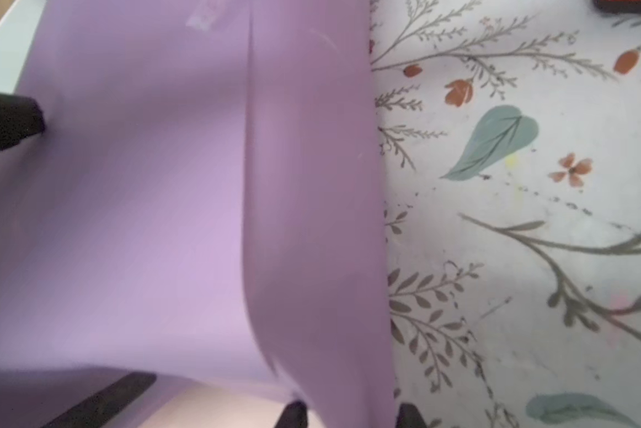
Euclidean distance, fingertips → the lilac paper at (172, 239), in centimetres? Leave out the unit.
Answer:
6.2
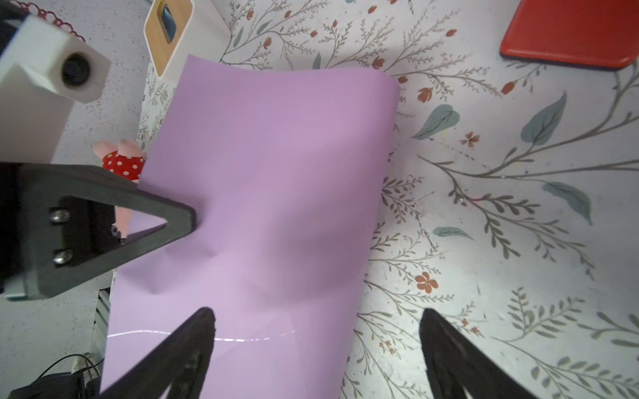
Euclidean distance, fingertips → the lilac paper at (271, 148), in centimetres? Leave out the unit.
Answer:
9.9
